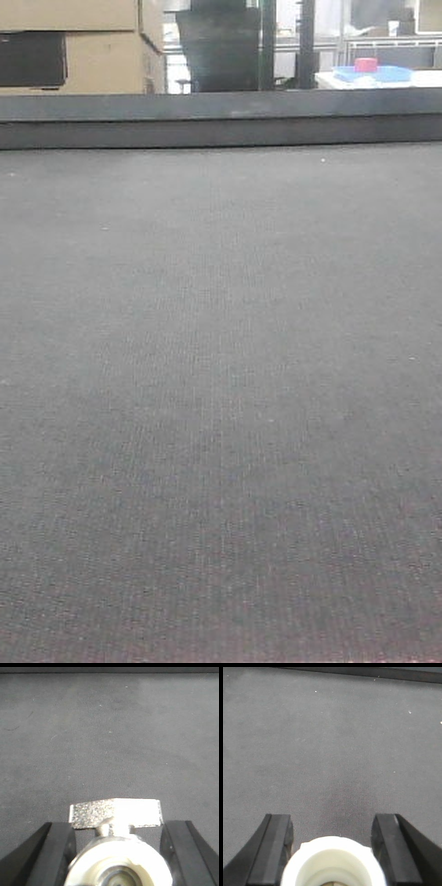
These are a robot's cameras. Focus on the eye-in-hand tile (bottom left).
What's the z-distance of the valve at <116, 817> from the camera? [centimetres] Looking through the camera, the valve at <116, 817> is about 12.2 centimetres away.
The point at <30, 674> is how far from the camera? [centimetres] The distance between the lens and the point at <30, 674> is 85.2 centimetres.
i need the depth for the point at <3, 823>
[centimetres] In camera coordinates, the point at <3, 823> has a depth of 49.9 centimetres.
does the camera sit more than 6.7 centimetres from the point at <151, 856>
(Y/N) Y
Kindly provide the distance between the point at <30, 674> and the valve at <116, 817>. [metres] From the point at <30, 674> to the valve at <116, 817> it is 0.865 metres.
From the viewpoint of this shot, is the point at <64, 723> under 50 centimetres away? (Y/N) N
